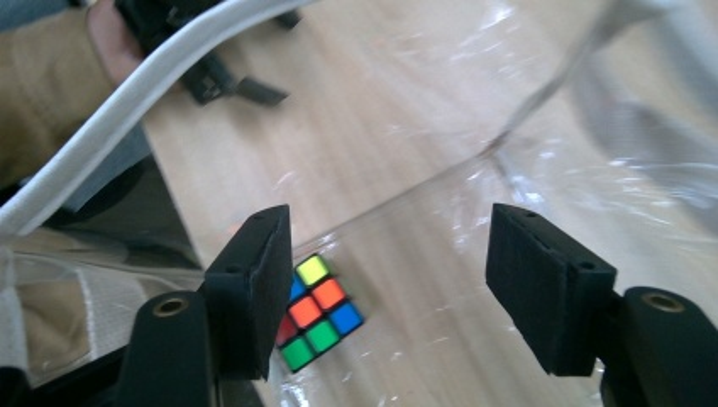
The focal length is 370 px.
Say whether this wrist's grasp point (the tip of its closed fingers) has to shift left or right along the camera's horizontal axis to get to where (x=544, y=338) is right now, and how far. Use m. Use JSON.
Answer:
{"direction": "right", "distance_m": 0.030}

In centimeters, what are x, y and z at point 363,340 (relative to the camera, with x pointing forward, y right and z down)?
(28.3, 0.4, 10.5)

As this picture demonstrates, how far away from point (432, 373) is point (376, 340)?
0.048 metres

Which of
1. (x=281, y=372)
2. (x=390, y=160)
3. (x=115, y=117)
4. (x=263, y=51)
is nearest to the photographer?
(x=115, y=117)

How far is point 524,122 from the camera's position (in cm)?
31.2

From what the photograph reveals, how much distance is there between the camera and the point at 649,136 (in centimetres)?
30.1

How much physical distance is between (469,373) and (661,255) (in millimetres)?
174

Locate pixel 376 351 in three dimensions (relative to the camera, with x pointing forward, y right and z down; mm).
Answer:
(281, 14, 113)

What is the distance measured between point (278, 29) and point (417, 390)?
0.336 meters

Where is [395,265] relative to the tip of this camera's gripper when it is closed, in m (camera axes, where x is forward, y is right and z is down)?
(0.181, 0.021, 0.043)

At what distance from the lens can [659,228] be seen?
0.938 feet

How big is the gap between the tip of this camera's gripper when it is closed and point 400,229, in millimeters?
190

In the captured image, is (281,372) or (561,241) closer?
(561,241)

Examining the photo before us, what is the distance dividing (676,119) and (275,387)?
389 millimetres

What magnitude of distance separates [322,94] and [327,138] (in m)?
0.043

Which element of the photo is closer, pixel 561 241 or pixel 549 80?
pixel 561 241

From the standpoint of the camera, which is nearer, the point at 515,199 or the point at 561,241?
the point at 561,241

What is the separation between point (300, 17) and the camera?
339 millimetres

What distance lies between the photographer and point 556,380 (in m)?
0.268

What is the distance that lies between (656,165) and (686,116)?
0.051 metres

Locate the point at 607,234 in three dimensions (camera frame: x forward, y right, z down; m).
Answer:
(0.288, 0.196, 0.025)

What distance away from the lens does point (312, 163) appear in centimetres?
31.7

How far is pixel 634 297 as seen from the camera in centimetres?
6.5

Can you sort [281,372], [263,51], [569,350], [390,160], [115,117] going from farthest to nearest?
1. [263,51]
2. [390,160]
3. [281,372]
4. [115,117]
5. [569,350]

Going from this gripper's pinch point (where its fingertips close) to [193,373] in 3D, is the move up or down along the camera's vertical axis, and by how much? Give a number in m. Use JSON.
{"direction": "down", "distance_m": 0.017}

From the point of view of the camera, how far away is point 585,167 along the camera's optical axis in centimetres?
30.0

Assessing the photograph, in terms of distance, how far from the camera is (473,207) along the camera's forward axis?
0.299 metres
